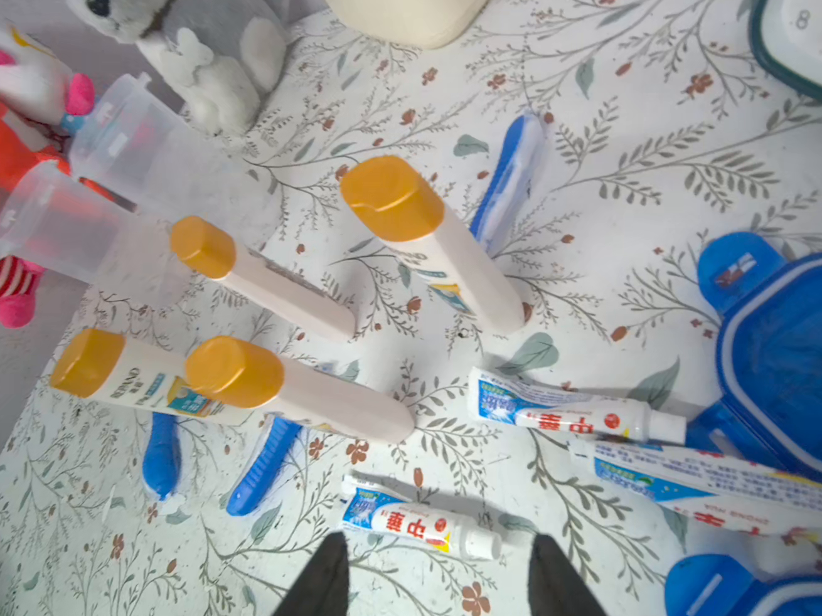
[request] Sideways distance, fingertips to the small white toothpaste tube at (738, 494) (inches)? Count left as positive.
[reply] -4.3
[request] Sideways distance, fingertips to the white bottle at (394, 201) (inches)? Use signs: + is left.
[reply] 0.6
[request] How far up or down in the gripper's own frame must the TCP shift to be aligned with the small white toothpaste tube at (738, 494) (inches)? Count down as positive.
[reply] 1.4
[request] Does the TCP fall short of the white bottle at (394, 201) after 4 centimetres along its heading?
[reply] Yes.
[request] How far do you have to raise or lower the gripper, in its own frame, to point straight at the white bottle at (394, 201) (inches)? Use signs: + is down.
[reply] -2.2
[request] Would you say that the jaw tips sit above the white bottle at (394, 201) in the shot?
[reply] No.
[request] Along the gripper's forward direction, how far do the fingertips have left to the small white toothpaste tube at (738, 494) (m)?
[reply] 0.050
